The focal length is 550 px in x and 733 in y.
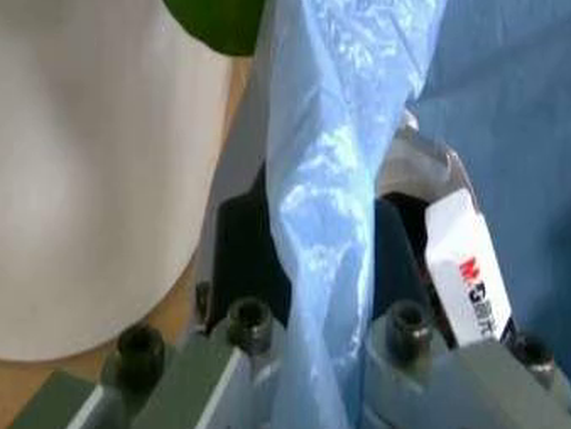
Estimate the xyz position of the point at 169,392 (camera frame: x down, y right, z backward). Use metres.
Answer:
(0.019, -0.017, -0.079)

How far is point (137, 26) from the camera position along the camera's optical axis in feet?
0.892

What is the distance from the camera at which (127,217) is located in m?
0.387

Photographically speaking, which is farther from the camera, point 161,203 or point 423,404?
point 161,203

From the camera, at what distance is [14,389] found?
1.549 ft

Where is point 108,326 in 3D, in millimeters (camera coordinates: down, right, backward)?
(76, -161, -486)

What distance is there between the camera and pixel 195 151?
0.412m

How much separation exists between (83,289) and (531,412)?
1.305 ft

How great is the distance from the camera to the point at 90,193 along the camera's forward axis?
0.344 m

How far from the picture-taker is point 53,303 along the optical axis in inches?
16.47

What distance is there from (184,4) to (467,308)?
116mm

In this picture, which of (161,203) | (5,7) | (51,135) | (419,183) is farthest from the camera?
(161,203)

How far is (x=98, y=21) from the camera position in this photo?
25.4 centimetres

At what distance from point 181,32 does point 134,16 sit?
42 millimetres

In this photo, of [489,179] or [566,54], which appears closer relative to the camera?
[566,54]

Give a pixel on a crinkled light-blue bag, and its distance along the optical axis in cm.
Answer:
[561, 32], 18.9 cm

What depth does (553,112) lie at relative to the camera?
211 millimetres

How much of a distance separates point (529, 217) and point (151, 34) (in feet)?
0.644
